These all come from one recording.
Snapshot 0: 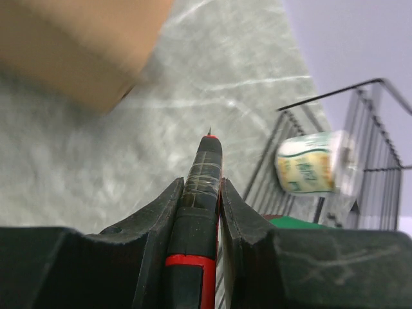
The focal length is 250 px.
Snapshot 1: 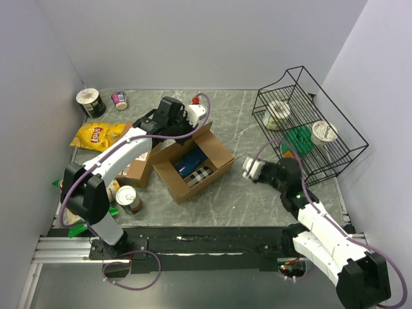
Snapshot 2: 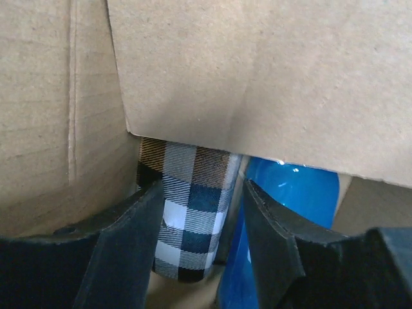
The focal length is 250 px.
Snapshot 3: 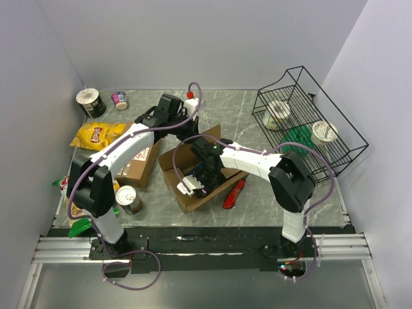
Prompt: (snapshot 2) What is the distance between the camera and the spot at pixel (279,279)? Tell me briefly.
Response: Roughly 7.1 cm from the viewpoint.

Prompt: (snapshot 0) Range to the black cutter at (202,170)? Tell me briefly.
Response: Close to 14.2 cm.

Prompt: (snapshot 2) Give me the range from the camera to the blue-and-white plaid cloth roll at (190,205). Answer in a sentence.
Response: The depth is 15.6 cm.

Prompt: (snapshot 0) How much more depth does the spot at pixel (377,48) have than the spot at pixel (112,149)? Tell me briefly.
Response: About 20.4 cm.

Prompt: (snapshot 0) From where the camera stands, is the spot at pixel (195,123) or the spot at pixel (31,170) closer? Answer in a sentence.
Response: The spot at pixel (31,170) is nearer the lens.

